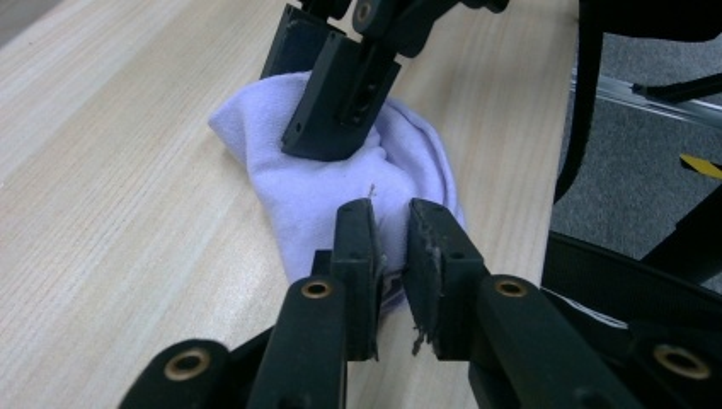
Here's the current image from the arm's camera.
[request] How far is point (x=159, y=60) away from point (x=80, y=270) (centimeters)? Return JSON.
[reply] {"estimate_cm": 10.0}
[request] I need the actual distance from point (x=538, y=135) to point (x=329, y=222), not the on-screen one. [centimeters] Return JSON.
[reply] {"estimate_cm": 11.1}
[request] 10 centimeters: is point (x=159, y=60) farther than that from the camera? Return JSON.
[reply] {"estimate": true}
